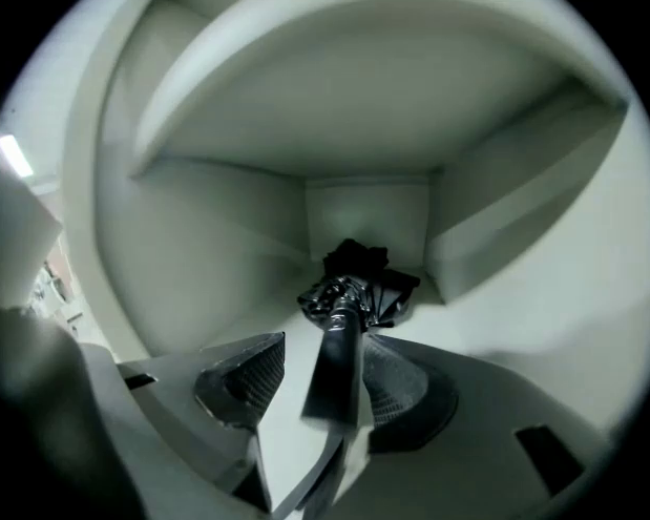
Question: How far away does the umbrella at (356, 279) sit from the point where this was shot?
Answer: Estimated at 0.169 meters.

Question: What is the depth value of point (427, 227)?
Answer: About 0.306 meters from the camera.

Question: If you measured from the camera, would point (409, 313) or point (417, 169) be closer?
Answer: Looks like point (409, 313).

